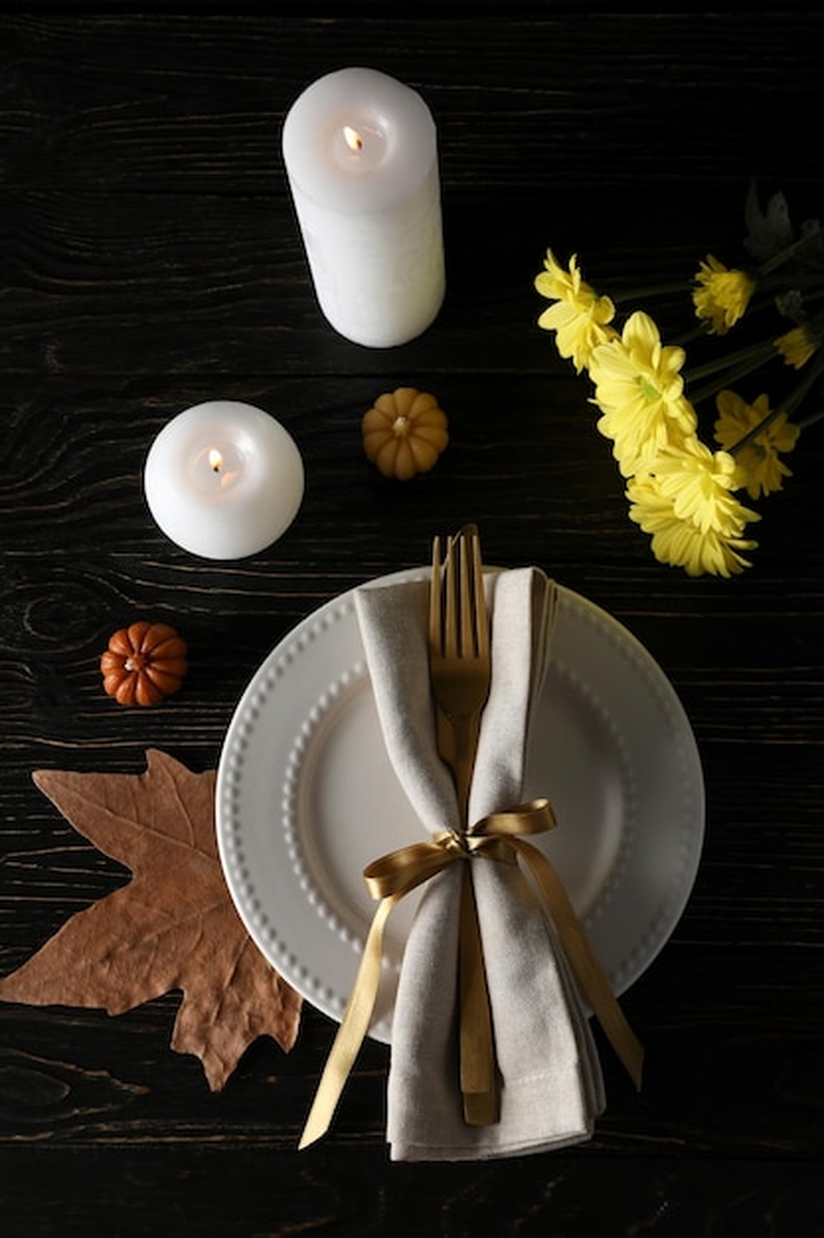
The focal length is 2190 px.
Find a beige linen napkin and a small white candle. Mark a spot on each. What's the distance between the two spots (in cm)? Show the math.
Beige linen napkin: pixel (502, 898), depth: about 80.0 cm
Small white candle: pixel (368, 204), depth: about 80.8 cm
Gap across the image: about 25.9 cm
Depth gap = 80.8 - 80.0 = 0.8 cm
Distance = sqrt(gap across the image^2 + depth gap^2) = sqrt(25.9^2 + 0.8^2) = 25.9 cm
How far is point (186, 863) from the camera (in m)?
0.88
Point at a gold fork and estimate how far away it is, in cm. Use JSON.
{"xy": [459, 756], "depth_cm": 82.4}
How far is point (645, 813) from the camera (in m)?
0.84
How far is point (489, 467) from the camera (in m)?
0.90
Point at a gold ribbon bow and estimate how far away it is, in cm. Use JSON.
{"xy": [475, 997], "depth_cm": 80.6}
